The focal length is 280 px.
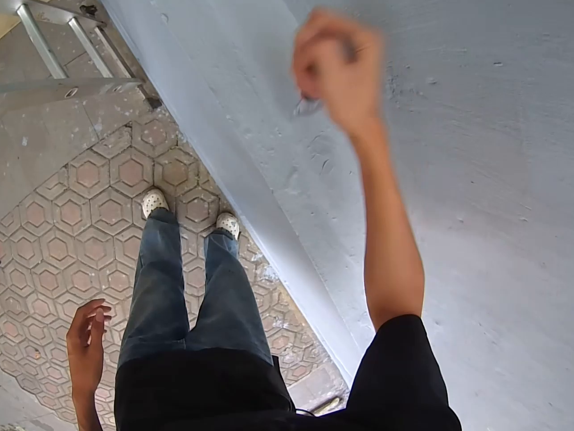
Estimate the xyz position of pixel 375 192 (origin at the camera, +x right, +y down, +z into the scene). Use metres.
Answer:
(0.089, -0.022, 0.264)

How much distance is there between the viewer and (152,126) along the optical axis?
0.995 meters

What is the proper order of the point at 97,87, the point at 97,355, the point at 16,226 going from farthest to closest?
1. the point at 16,226
2. the point at 97,87
3. the point at 97,355

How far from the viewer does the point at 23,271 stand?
86.0cm

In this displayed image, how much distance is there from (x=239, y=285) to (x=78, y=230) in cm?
82.7

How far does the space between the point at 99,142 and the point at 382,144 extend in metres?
1.119

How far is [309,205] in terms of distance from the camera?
44.5 cm

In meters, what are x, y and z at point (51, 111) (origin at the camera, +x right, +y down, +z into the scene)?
(-0.953, -0.444, 0.757)

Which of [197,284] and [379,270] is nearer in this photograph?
[379,270]

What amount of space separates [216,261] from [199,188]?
393mm

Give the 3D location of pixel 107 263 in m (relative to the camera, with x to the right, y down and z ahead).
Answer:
(-0.824, 0.226, 1.062)

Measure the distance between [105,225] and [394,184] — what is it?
1183 millimetres

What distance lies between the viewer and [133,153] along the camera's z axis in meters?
1.005

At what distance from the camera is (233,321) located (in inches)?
23.44

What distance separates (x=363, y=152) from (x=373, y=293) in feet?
0.566

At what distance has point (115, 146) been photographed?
951 millimetres

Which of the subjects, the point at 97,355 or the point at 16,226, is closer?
the point at 97,355

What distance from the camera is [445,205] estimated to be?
12.49 inches

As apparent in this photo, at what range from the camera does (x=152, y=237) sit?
0.937m

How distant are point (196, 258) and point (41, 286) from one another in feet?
2.794

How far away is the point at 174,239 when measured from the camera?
3.107 ft

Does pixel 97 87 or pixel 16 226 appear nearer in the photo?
pixel 97 87

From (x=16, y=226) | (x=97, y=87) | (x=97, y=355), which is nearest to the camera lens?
(x=97, y=355)
